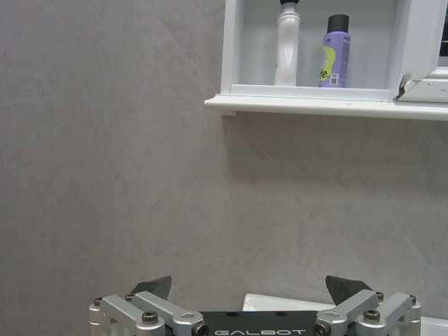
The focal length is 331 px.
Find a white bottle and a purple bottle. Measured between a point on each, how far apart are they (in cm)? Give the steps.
White bottle: pixel (289, 43), depth ≈ 54.7 cm
Purple bottle: pixel (332, 51), depth ≈ 53.9 cm
Difference in the image plane ≈ 7.1 cm
Depth difference = 54.7 − 53.9 = 0.8 cm
Straight-line distance = √(difference in the image plane² + depth difference²) = √(7.1² + 0.8²) = 7.1 cm
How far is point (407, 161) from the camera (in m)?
0.599
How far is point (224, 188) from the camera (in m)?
0.672
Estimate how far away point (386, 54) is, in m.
0.581
